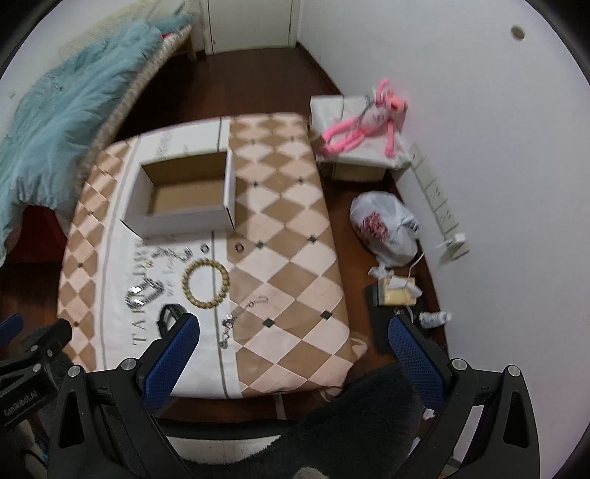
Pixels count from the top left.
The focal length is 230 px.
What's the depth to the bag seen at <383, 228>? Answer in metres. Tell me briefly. About 0.680 m from the camera.
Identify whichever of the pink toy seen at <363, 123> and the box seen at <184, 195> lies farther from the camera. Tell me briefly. the pink toy
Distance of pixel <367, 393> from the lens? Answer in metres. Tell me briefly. It's roughly 0.305 m from the lens.
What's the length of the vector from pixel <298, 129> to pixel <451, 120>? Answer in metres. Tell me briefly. They're about 0.485 m apart.
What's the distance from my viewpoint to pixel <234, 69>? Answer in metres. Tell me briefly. About 1.370 m from the camera.
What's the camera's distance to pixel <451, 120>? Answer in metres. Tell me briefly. I'd estimate 0.479 m.
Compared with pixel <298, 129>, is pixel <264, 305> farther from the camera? No.
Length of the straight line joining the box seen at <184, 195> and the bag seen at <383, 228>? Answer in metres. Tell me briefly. It comes to 0.575 m.
